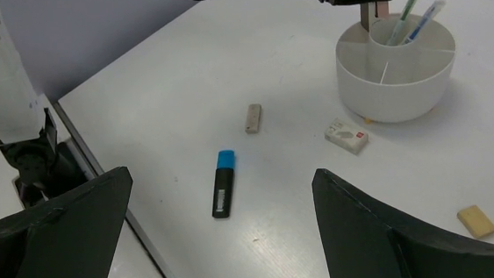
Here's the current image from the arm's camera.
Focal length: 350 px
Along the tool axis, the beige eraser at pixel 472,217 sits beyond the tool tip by 4 inches.
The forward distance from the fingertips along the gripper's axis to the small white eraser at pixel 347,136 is 9 inches.
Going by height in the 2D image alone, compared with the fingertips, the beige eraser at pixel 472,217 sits lower.
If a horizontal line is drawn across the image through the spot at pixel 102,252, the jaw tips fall above it.
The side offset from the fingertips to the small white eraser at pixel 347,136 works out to 6 inches to the right.
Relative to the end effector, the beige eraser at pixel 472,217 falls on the right.
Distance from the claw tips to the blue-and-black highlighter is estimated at 14 inches.
